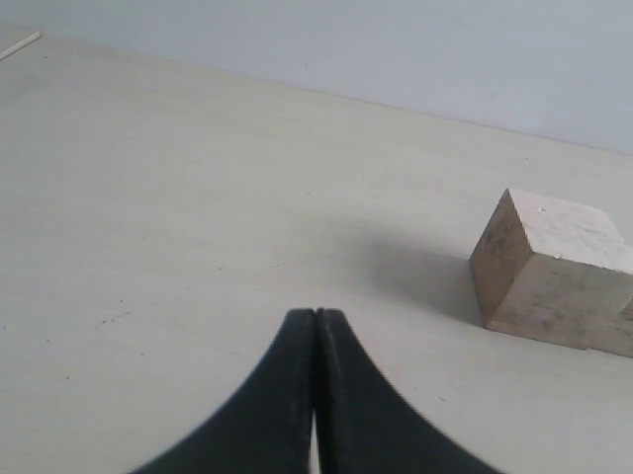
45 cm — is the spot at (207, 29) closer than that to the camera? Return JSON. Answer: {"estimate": false}
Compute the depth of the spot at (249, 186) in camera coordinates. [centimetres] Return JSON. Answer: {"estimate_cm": 45.6}
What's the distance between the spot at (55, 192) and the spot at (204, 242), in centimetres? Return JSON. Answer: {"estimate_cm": 13.4}
